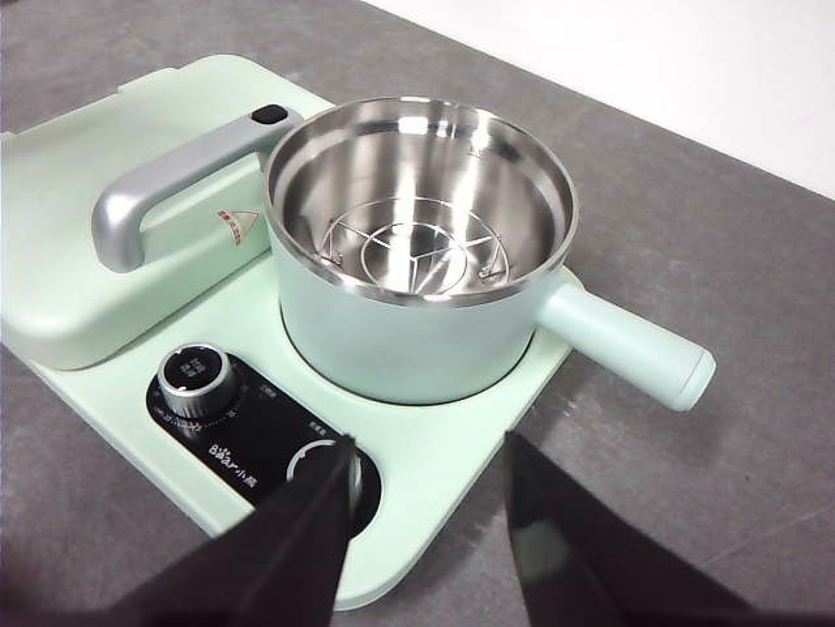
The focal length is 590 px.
Which of the side handle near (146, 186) or the lid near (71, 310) would a wiper moving downward from the image's top border reach sooner?
[1] the lid [2] the side handle
2
To hold on to the side handle for as long as possible while panning, which way should the camera go, right or left?
[1] left [2] right
1
With a dark bar growing down from the image's top, would the side handle stay uncovered longer than the lid?
[1] no [2] yes
1
After a vertical flip of this frame, where would the lid appear: right or left?
[1] right [2] left
2
Trimming one side off the image so that the side handle is cut out, which side goes, the left or right?
[1] right [2] left
2
